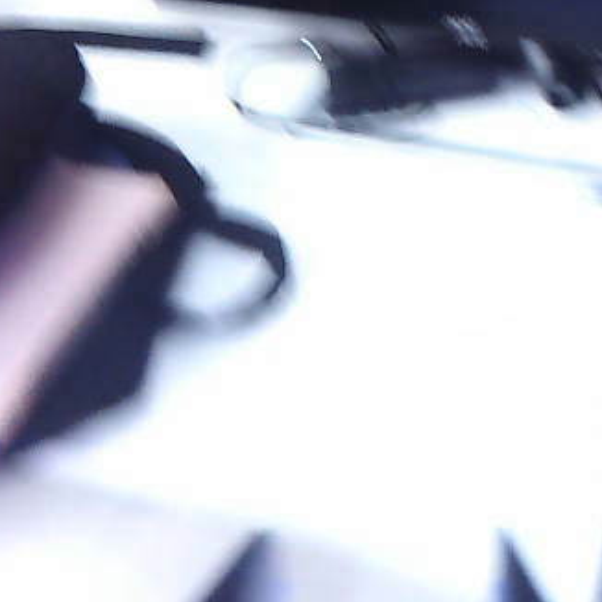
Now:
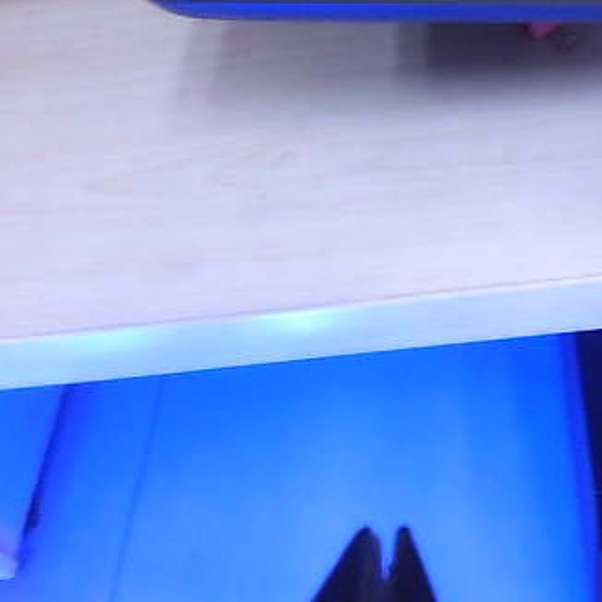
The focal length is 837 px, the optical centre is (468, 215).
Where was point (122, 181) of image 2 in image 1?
out of view
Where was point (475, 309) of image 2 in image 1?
out of view
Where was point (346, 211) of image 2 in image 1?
out of view
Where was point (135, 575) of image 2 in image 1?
out of view
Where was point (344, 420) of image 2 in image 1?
out of view
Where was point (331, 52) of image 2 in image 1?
out of view
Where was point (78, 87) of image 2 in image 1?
out of view
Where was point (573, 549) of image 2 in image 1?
out of view
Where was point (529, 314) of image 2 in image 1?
out of view
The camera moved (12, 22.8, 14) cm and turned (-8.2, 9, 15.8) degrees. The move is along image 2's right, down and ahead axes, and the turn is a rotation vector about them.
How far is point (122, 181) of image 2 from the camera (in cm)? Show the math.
In image 1: out of view, so can't triangulate
Depth by eye: about 25.9 cm
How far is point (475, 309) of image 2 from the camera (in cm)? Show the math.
In image 1: out of view, so can't triangulate
Depth by eye: about 22.3 cm
